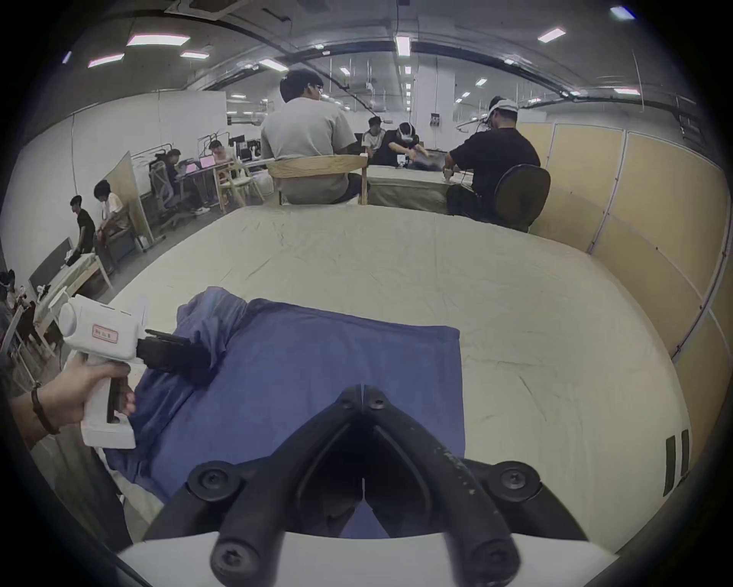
Of the spot at column 190, row 230 and the spot at column 251, row 261, the camera is farther from the spot at column 190, row 230.
Looking at the spot at column 293, row 202 and the spot at column 387, row 114, what sits nearer the lens is the spot at column 293, row 202.
In camera coordinates, the spot at column 521, row 224 has a depth of 109.1 centimeters.
For the spot at column 383, row 268 versus the spot at column 520, row 421, the deeper object is the spot at column 383, row 268.
The distance separating the spot at column 387, row 114 and the spot at column 190, row 230 is roughly 627.6 centimeters.
